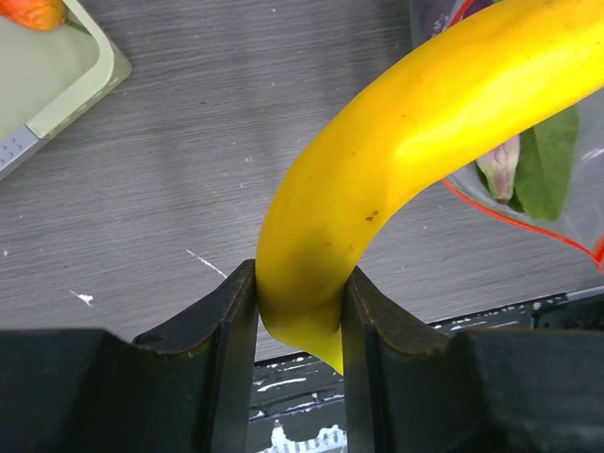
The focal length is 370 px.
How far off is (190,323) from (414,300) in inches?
12.87

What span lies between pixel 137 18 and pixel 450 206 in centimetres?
30.4

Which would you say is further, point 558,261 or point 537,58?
point 558,261

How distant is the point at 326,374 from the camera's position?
1.248 ft

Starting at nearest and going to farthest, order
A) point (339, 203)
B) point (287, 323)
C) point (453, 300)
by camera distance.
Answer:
1. point (339, 203)
2. point (287, 323)
3. point (453, 300)

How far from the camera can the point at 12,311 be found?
30.9cm

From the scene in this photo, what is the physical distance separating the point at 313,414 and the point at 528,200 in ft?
1.000

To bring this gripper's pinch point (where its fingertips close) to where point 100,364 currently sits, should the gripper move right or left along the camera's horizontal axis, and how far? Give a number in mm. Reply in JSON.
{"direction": "left", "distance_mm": 19}

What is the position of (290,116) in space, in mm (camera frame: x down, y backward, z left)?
(-91, -303, 10)

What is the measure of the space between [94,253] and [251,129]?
16.7 cm

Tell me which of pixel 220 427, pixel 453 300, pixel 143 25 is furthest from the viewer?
pixel 453 300

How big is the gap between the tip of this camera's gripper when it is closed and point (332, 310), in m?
0.029

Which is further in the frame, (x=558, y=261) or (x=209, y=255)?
(x=558, y=261)

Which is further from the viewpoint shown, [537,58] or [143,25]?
[143,25]

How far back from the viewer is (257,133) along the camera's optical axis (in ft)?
0.991

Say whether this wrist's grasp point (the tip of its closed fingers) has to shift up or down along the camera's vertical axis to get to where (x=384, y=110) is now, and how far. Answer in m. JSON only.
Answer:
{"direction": "up", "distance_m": 0.047}

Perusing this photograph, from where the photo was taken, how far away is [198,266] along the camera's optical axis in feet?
1.069

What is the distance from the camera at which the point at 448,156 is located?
0.314 ft

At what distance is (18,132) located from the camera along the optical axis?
0.199m

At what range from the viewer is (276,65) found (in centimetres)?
29.0

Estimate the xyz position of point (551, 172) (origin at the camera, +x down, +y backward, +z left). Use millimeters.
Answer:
(-32, -207, -141)

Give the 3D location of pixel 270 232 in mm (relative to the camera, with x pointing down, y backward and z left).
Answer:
(1, -115, 10)

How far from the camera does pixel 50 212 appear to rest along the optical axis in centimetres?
29.2

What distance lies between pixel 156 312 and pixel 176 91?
0.191 metres

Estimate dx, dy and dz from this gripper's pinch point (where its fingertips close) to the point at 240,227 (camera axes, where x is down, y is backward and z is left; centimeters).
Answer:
(-1.7, -17.3, 5.2)

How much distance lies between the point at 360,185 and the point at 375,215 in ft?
0.036

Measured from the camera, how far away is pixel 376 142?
0.096 meters
